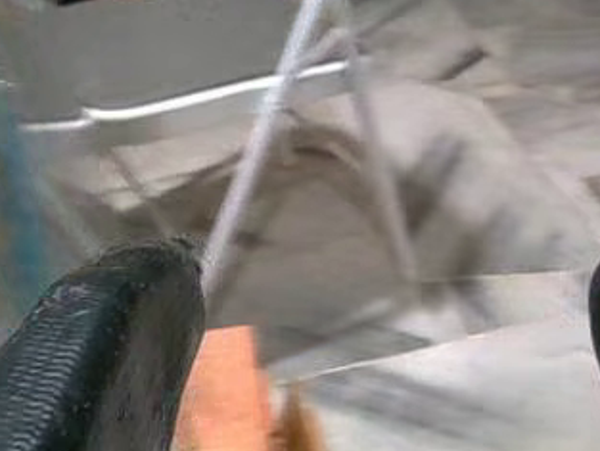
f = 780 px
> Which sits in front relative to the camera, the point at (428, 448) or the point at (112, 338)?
Going with the point at (112, 338).
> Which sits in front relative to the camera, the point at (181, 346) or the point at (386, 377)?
Going with the point at (181, 346).
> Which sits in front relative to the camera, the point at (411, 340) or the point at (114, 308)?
Going with the point at (114, 308).
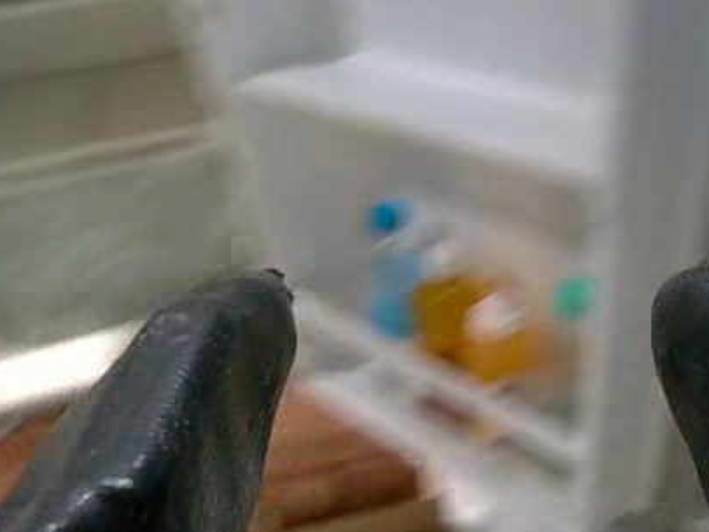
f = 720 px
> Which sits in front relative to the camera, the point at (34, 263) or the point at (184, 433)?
Going with the point at (184, 433).
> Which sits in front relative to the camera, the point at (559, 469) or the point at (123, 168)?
Going with the point at (559, 469).
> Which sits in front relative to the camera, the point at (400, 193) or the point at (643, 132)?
Going with the point at (643, 132).
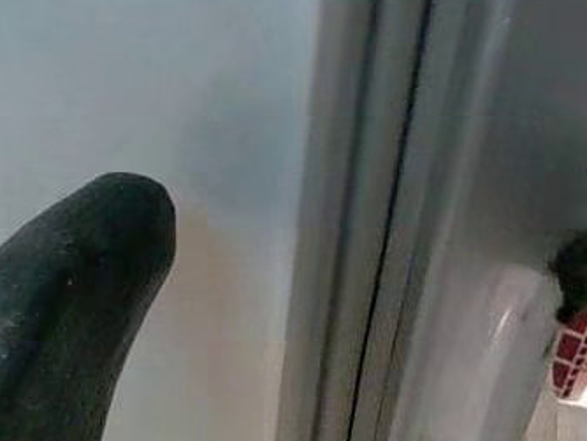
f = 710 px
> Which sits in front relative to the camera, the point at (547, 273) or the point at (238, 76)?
Going with the point at (238, 76).
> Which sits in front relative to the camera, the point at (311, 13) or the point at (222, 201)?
Going with the point at (311, 13).
